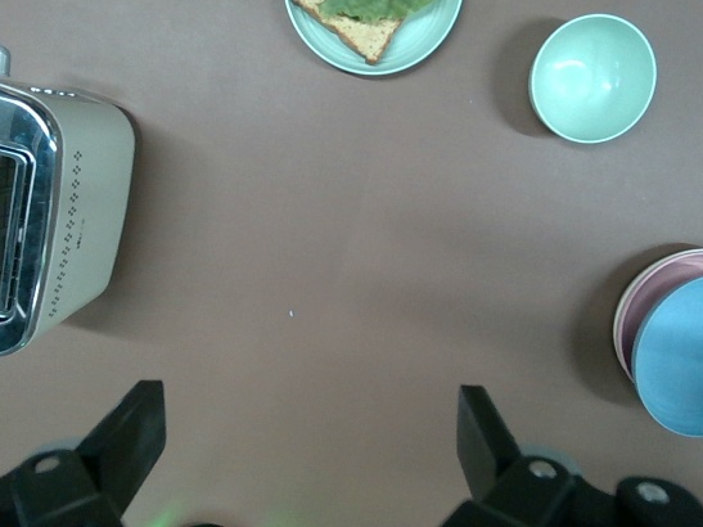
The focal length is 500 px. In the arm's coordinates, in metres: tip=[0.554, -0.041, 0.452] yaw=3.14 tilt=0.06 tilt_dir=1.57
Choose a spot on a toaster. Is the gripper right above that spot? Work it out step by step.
Toaster: pixel (28, 211)
Where the gripper would land: (335, 220)
Gap right in the picture: about -0.265 m
Gap up in the picture: about 0.039 m
Picture right, in the arm's axes = (cos(yaw), sin(yaw)) = (cos(3.14), sin(3.14)) = (-1.000, 0.002)
Picture up, in the arm's axes = (-sin(yaw), cos(yaw)) = (-0.002, -1.000)
Move = gap right * picture right + gap up * picture up = -0.265 * (-1.000, 0.002) + 0.039 * (-0.002, -1.000) = (0.265, -0.040) m
Goal = tip + move = (0.554, -0.041) + (0.265, -0.040) = (0.819, -0.081) m
Length of the move = sqrt(0.265^2 + (-0.040)^2) = 0.268 m
Lined up (within 0.02 m)? 0.268 >= 0.02, so no
